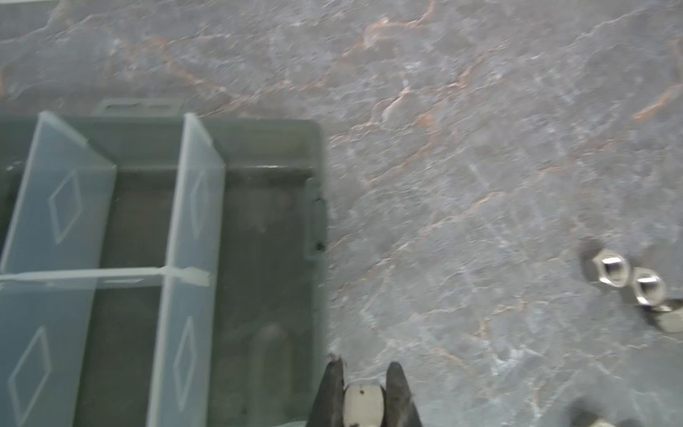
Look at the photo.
(1) depth of the shiny silver nut seen at 361,408
Roughly is fine.
Solution: 0.07 m.
(2) Depth estimate for the point at 645,326, please. Roughly is fine.
Solution: 0.19 m.
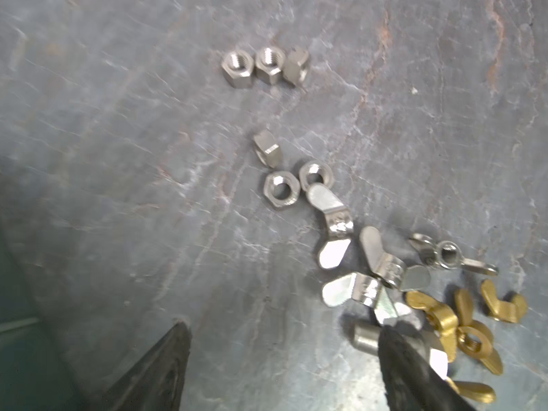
(3) depth of the point at 371,134
Roughly is fine.
Solution: 0.18 m.
(4) Depth estimate for the point at 154,83, please. Roughly is fine.
Solution: 0.18 m.
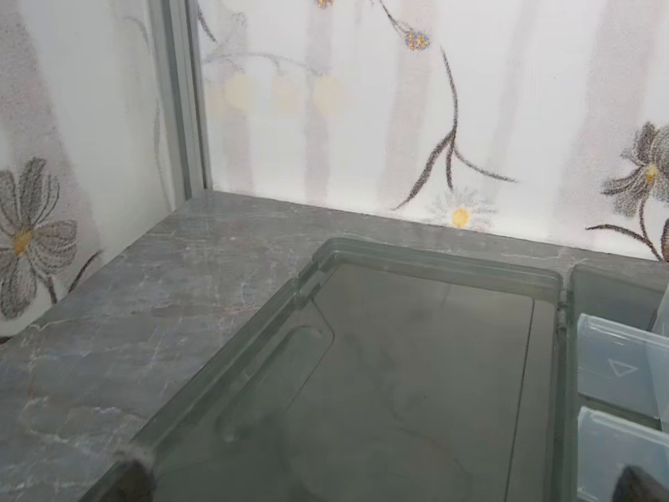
(5) depth of the lid seen at 383,383
Roughly is fine.
Solution: 0.29 m.
(6) Depth estimate for the point at 153,456, please. Roughly is fine.
Solution: 0.25 m.
